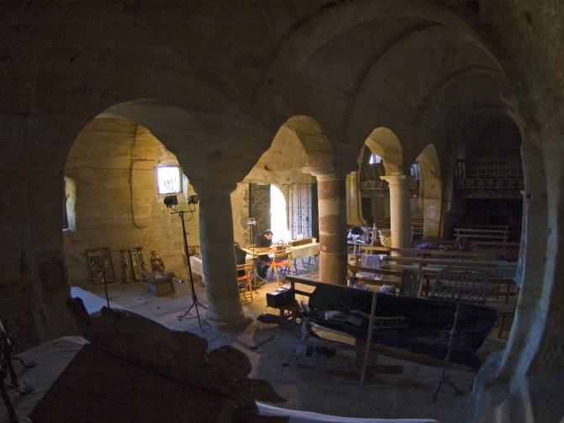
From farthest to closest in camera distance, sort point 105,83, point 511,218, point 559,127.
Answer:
point 511,218 → point 105,83 → point 559,127

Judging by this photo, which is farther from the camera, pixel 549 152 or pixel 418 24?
pixel 418 24

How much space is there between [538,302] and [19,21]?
5.76 metres

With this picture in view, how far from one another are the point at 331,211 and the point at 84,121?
560 centimetres

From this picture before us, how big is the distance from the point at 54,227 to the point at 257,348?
3.53 m

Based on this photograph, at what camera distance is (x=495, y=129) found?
59.6 ft

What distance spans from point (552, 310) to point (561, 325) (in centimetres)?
13

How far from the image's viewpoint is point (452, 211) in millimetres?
15633

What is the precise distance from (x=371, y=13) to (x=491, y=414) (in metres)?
4.96

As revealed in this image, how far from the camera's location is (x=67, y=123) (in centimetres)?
414

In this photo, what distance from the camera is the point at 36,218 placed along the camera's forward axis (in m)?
4.02

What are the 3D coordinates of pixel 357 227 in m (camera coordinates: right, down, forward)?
(3.82, 0.84, 19.12)

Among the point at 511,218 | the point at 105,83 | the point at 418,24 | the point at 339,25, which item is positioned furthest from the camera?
the point at 511,218

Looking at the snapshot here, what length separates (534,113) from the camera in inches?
139

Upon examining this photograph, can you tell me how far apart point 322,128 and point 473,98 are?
772 centimetres

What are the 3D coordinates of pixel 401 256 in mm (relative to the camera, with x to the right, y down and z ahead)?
(3310, 1256, 10457)

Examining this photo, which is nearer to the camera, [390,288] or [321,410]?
[321,410]

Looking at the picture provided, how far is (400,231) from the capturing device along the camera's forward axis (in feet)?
37.2

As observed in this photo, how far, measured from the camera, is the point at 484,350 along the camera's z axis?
5.99 metres

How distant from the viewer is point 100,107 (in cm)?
435

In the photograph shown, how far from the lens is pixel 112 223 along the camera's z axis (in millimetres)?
11115

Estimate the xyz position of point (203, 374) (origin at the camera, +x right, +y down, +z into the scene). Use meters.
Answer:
(-0.37, 0.77, 1.78)
